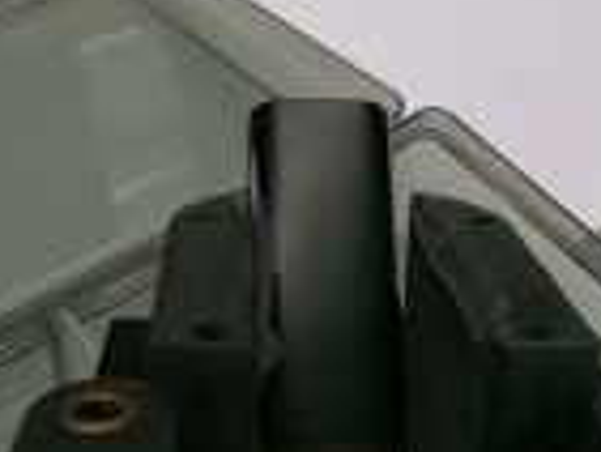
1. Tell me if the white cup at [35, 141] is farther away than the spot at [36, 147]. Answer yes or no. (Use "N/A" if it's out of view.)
N/A
2. Compare the depth of the spot at [598, 206] and the small black oblong block at [334, 339]; which is closer to the camera? Reply in plain English. (Use "N/A" if it's out of view.)
the small black oblong block at [334, 339]
